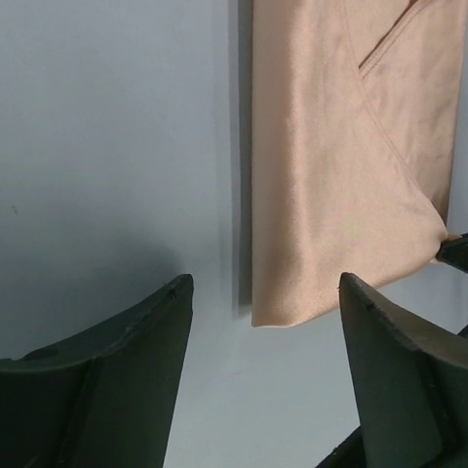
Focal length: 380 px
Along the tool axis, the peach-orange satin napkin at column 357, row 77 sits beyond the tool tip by 4 inches.
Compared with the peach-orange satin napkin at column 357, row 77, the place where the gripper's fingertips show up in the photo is lower.
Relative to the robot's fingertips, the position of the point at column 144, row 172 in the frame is higher.
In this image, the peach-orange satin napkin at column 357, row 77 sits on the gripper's right.
